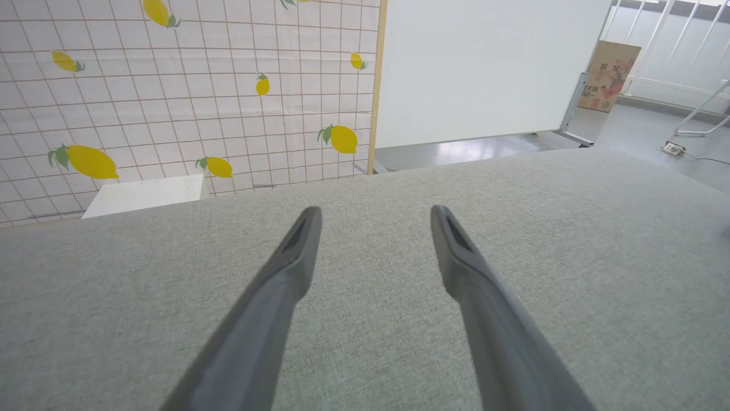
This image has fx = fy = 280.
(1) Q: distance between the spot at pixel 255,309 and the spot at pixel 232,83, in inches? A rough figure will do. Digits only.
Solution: 27
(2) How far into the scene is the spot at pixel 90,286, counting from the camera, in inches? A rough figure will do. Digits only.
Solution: 6
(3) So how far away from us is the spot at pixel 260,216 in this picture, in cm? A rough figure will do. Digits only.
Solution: 24
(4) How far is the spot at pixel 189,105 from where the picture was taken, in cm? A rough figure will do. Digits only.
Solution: 61
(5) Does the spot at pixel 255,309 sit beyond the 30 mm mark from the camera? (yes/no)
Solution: Yes
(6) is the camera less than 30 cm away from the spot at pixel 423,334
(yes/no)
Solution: Yes
